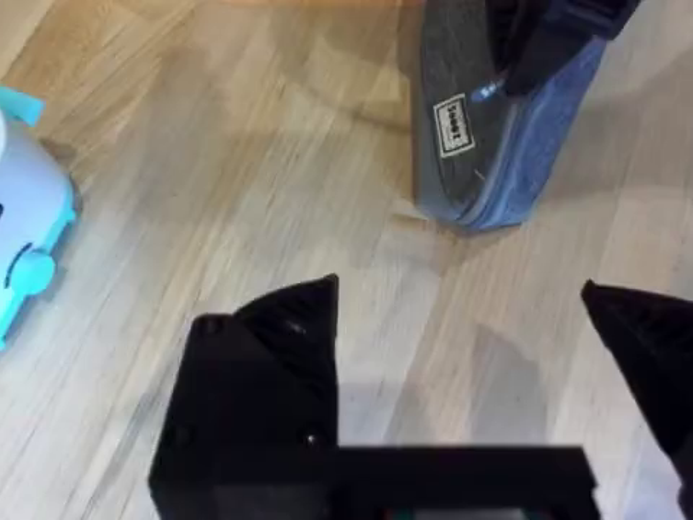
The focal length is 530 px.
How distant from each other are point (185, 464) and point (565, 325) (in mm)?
276

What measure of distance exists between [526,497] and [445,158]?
234 mm

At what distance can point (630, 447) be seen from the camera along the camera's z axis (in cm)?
31.1

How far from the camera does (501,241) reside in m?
0.342

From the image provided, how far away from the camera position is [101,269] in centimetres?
32.1

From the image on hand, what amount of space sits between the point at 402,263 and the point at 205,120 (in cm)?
16.2

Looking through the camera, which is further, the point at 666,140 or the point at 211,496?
the point at 666,140

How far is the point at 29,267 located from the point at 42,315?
4.5 cm

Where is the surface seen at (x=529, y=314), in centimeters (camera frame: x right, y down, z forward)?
(11.4, 3.4, 32.9)

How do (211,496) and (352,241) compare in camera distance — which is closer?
(211,496)

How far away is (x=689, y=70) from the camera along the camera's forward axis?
388mm

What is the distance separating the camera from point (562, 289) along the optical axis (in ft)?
1.100

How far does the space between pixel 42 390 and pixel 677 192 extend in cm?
42.1

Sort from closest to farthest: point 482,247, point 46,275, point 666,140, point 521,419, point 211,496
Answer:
point 211,496 < point 46,275 < point 521,419 < point 482,247 < point 666,140

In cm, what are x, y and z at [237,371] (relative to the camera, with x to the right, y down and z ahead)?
(-2.9, 2.9, 13.7)

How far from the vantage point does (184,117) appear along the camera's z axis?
352 mm

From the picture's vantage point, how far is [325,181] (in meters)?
0.345

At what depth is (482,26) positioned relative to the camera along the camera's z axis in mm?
286

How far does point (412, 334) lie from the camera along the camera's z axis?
1.053ft

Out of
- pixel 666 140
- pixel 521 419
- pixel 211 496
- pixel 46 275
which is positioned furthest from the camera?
pixel 666 140

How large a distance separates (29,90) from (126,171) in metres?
0.091

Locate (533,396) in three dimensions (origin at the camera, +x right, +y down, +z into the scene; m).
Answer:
(0.112, 0.082, 0.315)

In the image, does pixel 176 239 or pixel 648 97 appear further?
pixel 648 97
